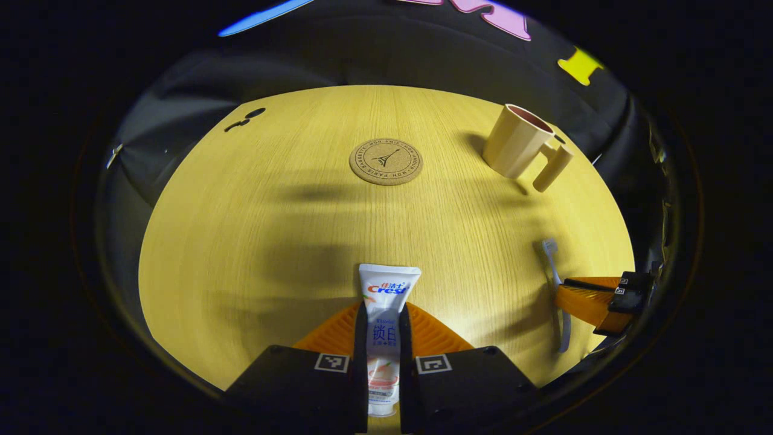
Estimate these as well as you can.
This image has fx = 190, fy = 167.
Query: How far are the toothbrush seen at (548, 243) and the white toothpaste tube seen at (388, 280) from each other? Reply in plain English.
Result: Roughly 20.0 cm in a straight line.
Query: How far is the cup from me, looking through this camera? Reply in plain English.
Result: 15.9 cm or so.
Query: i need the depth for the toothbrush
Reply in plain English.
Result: Around 17.3 cm.
